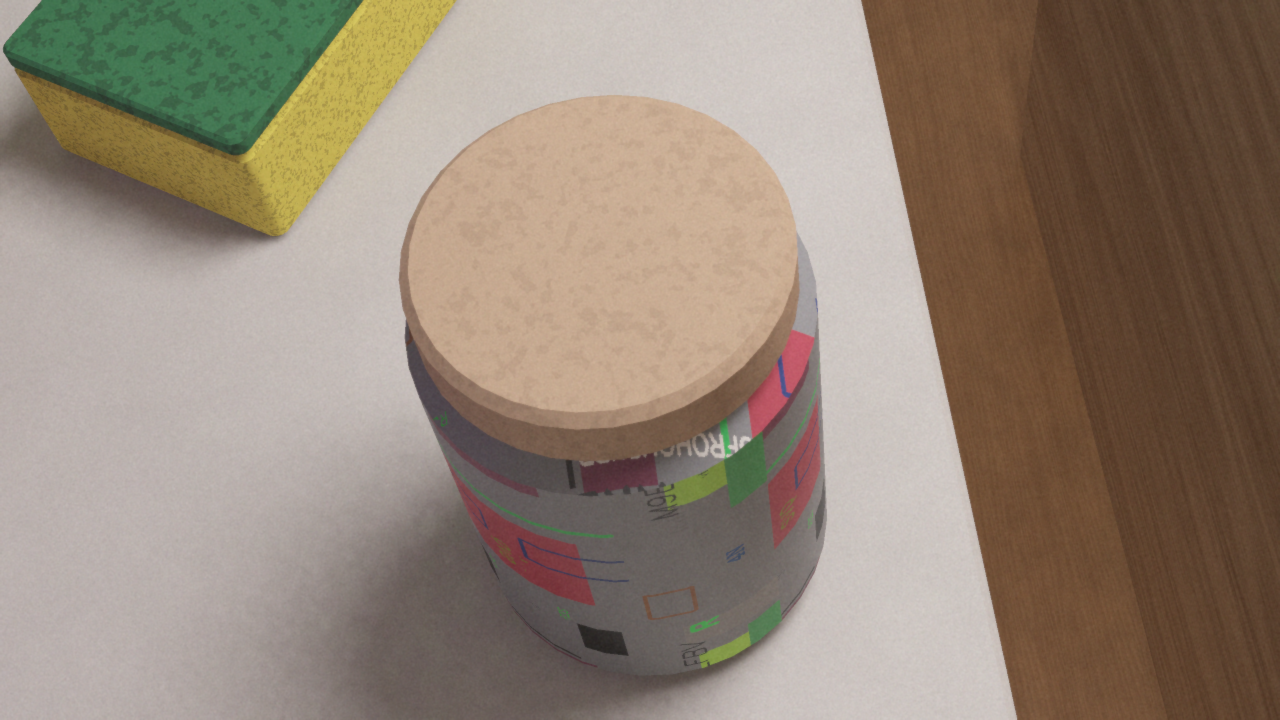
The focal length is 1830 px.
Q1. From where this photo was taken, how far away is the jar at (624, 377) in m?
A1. 0.294m from the camera.

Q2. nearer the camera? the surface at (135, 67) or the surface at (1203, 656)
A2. The surface at (135, 67) is closer.

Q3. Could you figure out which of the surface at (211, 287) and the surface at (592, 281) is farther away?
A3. It's the surface at (211, 287).

